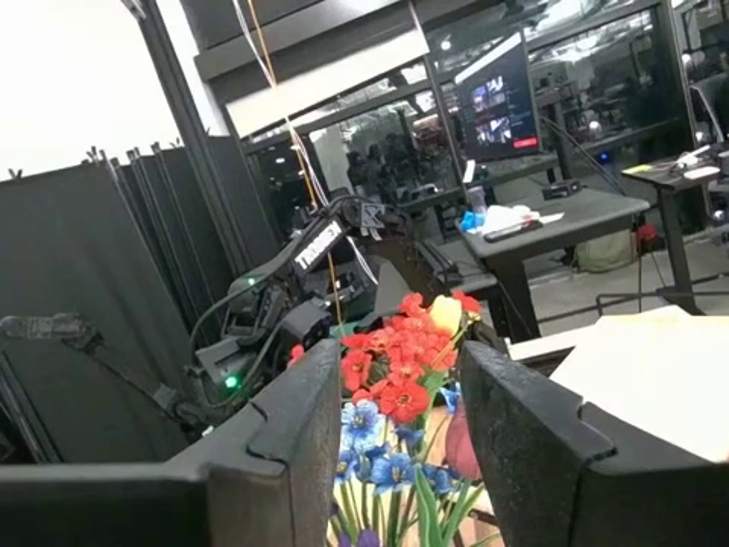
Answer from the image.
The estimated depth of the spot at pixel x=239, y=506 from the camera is 0.042 m.
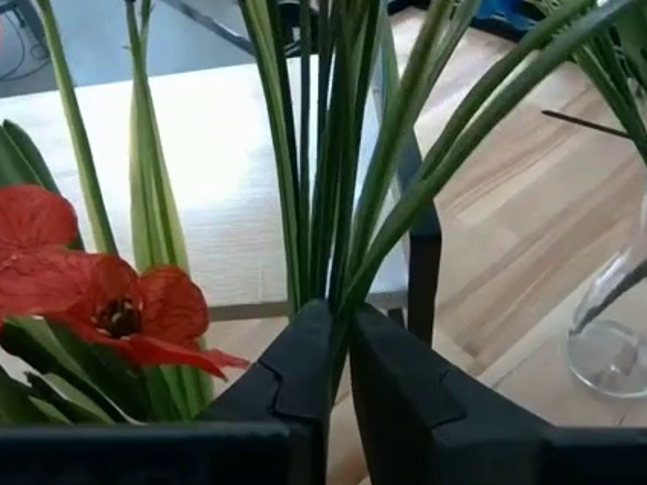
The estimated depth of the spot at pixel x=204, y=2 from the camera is 2.895 m.
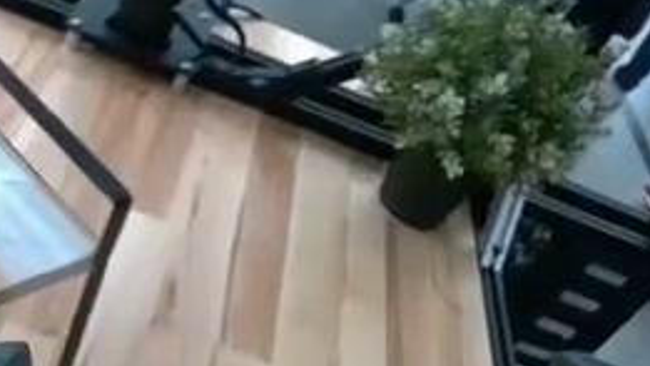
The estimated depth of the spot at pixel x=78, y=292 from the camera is 0.523 m.
